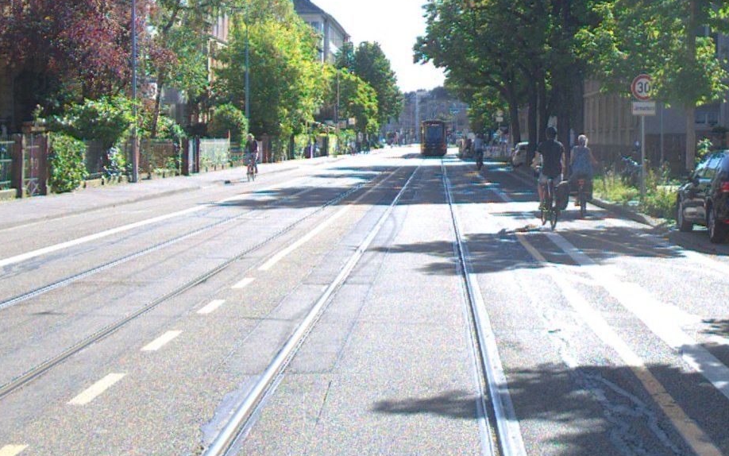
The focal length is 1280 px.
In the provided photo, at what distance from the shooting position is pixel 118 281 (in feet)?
45.1

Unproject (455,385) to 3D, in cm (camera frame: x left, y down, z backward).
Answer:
(-56, 92, -790)

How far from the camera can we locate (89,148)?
132 ft

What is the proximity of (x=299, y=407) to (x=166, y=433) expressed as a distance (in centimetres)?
85

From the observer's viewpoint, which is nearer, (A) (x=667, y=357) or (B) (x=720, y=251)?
(A) (x=667, y=357)

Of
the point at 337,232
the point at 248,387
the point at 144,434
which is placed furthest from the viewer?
the point at 337,232

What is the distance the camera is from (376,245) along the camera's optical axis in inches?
726

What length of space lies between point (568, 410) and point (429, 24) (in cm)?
6345

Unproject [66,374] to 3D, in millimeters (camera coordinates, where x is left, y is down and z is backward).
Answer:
(1896, 888, -8464)

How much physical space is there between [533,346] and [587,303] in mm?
2425

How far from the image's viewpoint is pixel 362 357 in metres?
8.83

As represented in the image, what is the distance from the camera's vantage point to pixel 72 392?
7.74 meters

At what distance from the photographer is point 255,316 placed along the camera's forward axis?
10860 mm

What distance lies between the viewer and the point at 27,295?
12636 millimetres

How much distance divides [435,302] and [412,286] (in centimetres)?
156

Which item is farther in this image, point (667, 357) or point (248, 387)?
point (667, 357)

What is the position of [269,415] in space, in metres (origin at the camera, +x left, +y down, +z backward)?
(0.52, 0.99, -7.24)

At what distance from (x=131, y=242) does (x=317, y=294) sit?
6702 mm

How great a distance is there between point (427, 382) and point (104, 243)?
11531 mm

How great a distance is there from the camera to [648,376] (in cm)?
809

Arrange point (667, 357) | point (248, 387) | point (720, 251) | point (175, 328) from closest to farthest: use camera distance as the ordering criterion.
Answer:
point (248, 387) < point (667, 357) < point (175, 328) < point (720, 251)

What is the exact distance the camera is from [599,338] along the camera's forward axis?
31.3ft

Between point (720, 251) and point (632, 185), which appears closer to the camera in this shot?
point (720, 251)
